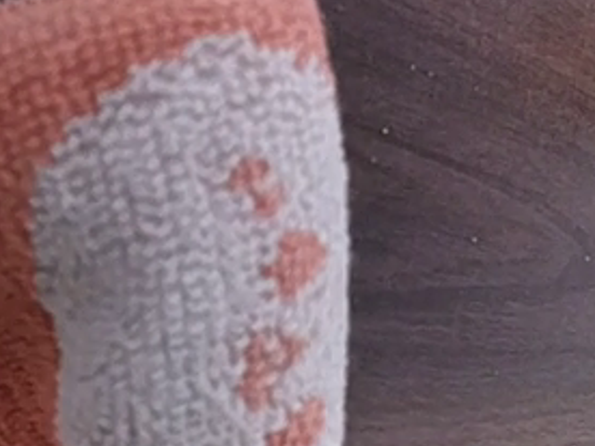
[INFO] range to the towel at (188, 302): 6.1 centimeters
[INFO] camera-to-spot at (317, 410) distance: 6.7 centimeters
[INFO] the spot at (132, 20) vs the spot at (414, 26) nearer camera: the spot at (132, 20)
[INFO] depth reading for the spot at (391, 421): 15.8 centimeters
